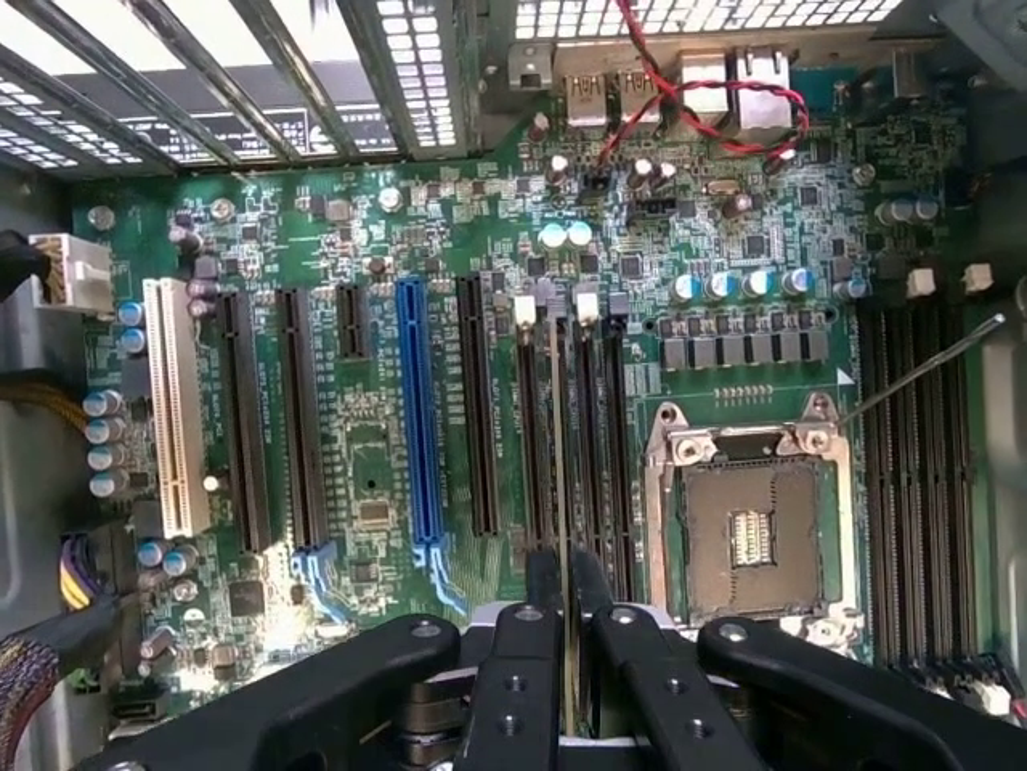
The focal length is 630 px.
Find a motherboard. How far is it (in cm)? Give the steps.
Location: (382, 381)
Edge pixels: (94, 420), (865, 363)
Size in pixels = sqrt((865 - 94)**2 + (420 - 363)**2) = 773 px
Actual size ~ 27.5 cm
Distance = focal length * actual size / size in pixels = 630 * 27.5 / 773 = 22.4 cm
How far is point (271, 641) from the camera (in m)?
0.226
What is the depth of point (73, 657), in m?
0.158
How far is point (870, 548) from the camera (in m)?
0.234
